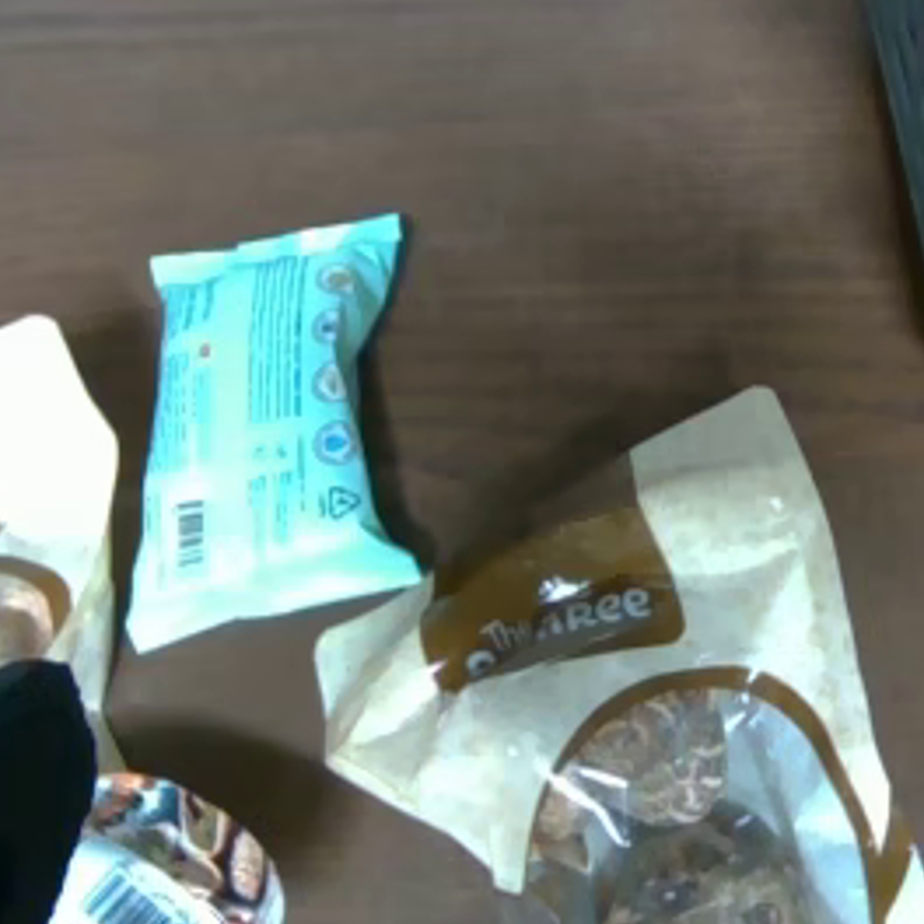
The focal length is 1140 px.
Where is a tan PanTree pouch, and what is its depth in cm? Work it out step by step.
Position in the image: (596, 698)
Opposite edges: (388, 798), (856, 667)
Size in pixels = √((856 − 388)² + (798 − 667)²) = 486 px
Actual size ≈ 12.4 cm
Depth = focal length × actual size ÷ size in pixels = 1140 × 12.4 ÷ 486 = 29.1 cm
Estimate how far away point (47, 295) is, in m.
0.399
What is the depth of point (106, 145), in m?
0.427
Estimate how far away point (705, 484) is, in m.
0.304
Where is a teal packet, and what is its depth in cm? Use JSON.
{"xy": [260, 533], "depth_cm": 32.3}
